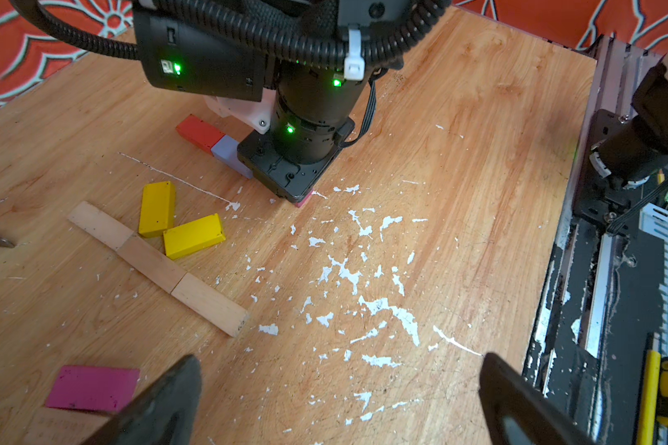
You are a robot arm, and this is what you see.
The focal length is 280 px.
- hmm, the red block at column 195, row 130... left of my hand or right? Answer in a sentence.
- Aligning the TCP with the red block at column 195, row 130 requires a shift to the left.
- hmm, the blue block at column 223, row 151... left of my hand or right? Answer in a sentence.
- Aligning the TCP with the blue block at column 223, row 151 requires a shift to the left.
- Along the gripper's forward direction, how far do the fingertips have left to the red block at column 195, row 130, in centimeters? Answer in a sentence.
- In the gripper's forward direction, the gap from the tips to the red block at column 195, row 130 measures 30.9 cm.
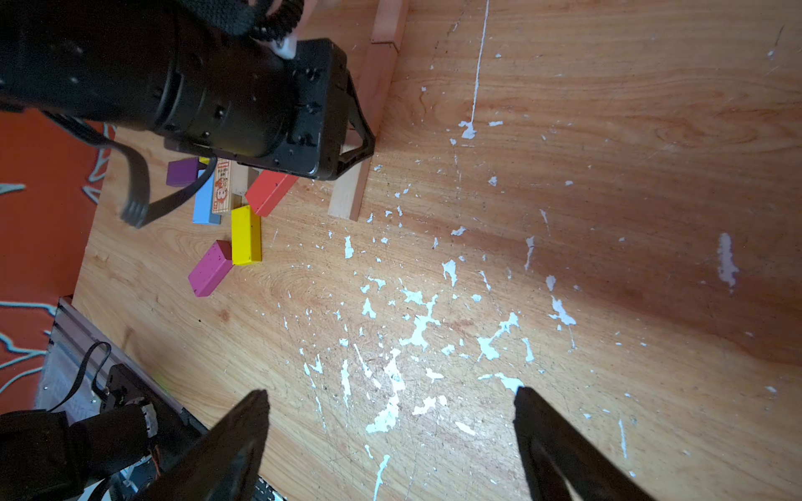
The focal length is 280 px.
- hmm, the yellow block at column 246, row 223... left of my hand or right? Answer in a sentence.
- Aligning the TCP with the yellow block at column 246, row 223 requires a shift to the left.
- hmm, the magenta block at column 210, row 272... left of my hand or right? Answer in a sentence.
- Aligning the TCP with the magenta block at column 210, row 272 requires a shift to the left.
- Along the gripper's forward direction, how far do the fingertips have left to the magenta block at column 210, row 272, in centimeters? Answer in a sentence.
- In the gripper's forward direction, the gap from the tips to the magenta block at column 210, row 272 measures 20.5 cm.
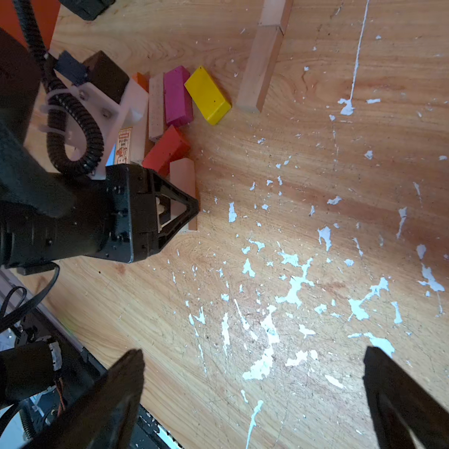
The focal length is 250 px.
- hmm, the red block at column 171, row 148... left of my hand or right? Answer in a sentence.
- Aligning the TCP with the red block at column 171, row 148 requires a shift to the left.
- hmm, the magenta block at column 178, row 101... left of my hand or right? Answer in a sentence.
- Aligning the TCP with the magenta block at column 178, row 101 requires a shift to the left.
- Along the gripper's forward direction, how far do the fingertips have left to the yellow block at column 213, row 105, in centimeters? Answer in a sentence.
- In the gripper's forward direction, the gap from the tips to the yellow block at column 213, row 105 measures 22.9 cm.
